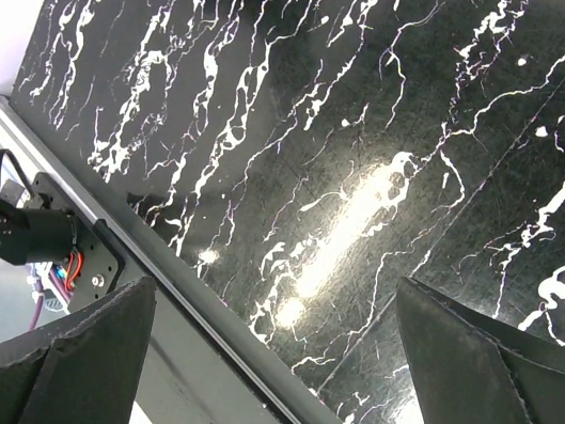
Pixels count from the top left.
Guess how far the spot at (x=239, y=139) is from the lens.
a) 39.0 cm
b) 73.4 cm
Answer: a)
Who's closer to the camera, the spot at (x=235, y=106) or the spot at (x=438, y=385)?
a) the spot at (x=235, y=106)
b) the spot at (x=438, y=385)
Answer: b)
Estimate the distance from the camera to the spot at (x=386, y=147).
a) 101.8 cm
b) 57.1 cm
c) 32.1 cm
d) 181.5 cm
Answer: c)
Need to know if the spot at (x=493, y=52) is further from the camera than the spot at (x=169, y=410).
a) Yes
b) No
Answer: b)
